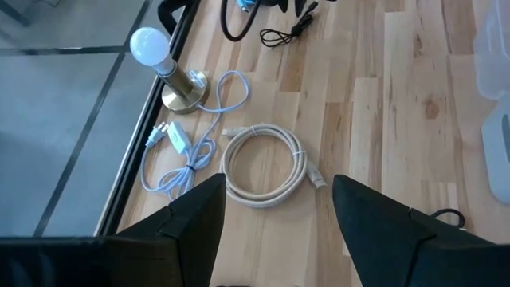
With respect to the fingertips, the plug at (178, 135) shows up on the left side of the frame.
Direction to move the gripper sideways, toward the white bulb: left.
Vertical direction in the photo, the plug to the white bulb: up.
